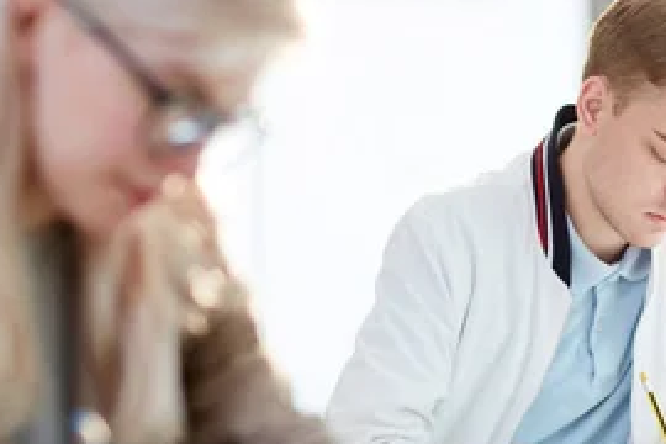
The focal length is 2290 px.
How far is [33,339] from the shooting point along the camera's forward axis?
1.52 meters

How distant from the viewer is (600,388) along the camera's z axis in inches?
118

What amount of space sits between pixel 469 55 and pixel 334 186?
20.2 inches

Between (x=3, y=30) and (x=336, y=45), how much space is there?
13.8 feet

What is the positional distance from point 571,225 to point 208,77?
1598mm

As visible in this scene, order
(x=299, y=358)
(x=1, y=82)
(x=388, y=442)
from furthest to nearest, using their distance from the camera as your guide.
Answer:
(x=299, y=358) > (x=388, y=442) > (x=1, y=82)

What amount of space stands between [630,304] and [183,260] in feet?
4.83

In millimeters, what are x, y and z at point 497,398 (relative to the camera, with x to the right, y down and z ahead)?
(211, 227, 2948)

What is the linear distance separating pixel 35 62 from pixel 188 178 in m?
0.12

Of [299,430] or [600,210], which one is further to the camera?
[600,210]

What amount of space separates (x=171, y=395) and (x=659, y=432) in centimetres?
147

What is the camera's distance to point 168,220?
1.63m

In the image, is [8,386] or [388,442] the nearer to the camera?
[8,386]

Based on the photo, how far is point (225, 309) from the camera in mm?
1710

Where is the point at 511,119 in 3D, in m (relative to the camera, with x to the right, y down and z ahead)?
(0.47, -0.27, 5.99)

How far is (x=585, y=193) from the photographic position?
118 inches

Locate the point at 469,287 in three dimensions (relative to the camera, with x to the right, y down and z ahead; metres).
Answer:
(0.18, 0.08, 2.94)

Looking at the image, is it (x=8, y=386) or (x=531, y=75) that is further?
(x=531, y=75)

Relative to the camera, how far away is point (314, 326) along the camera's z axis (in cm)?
567

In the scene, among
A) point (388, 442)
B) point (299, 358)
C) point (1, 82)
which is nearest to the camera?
point (1, 82)

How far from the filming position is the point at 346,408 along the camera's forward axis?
9.30ft

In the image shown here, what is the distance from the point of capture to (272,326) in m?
5.62

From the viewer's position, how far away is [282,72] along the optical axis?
1515mm
